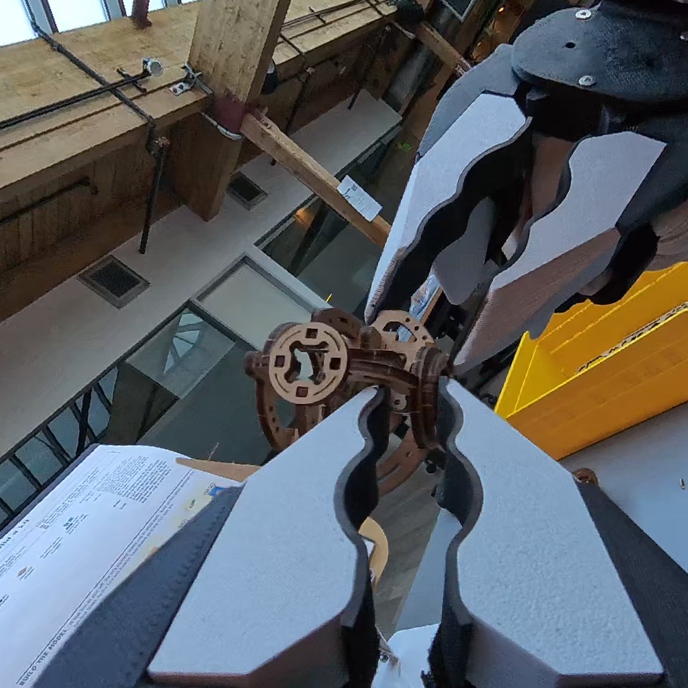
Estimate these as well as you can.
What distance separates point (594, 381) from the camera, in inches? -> 20.1
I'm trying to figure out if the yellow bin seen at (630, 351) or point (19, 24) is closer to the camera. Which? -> yellow bin seen at (630, 351)
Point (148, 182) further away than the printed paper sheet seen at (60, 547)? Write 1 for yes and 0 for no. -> 1
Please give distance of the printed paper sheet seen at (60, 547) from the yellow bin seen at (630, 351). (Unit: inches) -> 25.0
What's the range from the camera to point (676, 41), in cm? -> 18.5
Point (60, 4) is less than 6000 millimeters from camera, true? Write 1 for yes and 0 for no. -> 1
